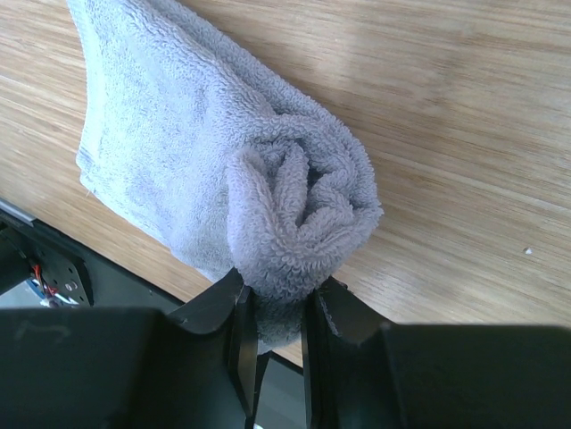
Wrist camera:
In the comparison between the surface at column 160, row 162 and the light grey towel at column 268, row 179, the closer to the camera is the light grey towel at column 268, row 179.
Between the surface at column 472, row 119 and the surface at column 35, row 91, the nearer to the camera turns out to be the surface at column 472, row 119.
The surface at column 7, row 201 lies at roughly 34 centimetres from the camera.
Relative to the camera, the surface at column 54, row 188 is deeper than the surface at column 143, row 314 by 25 centimetres.
